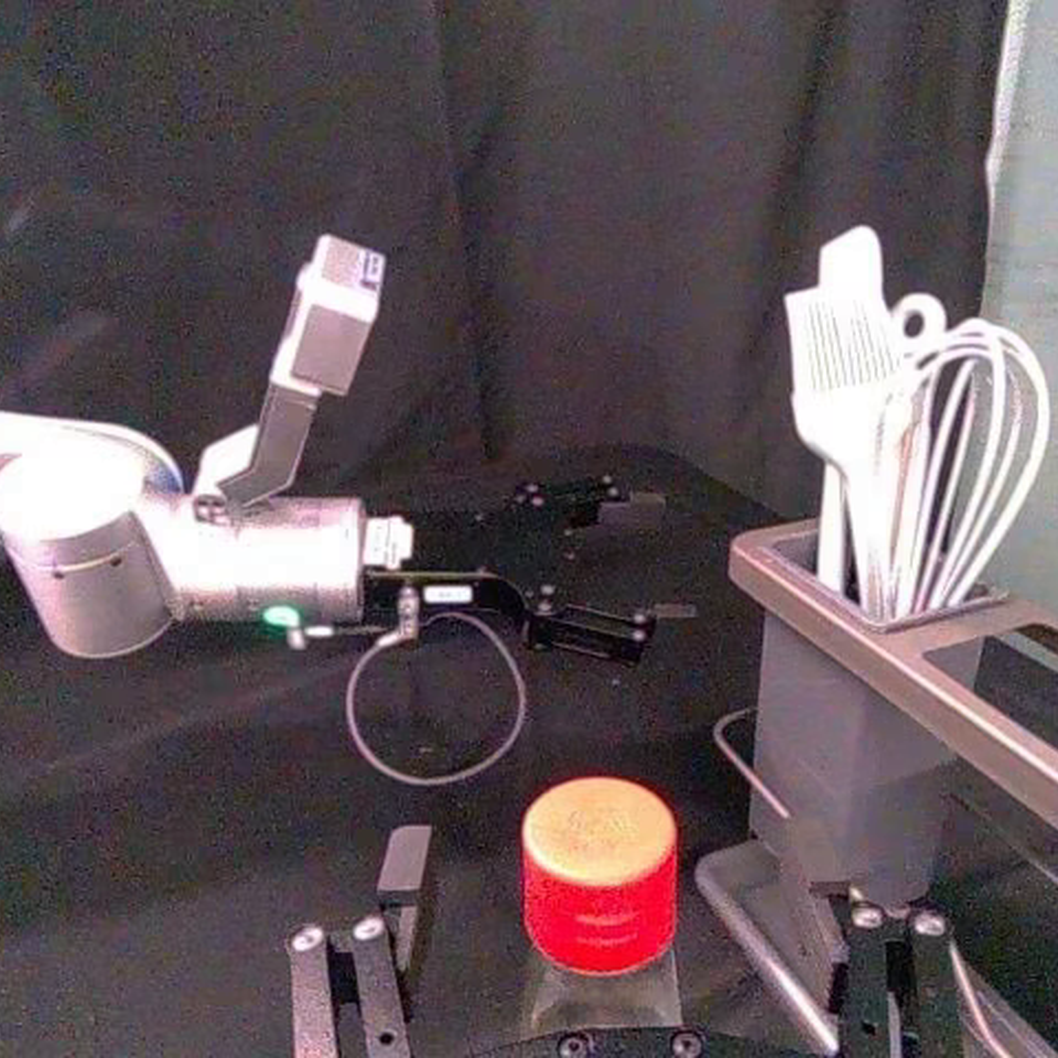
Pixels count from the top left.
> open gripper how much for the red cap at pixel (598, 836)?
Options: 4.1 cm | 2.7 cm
2.7 cm
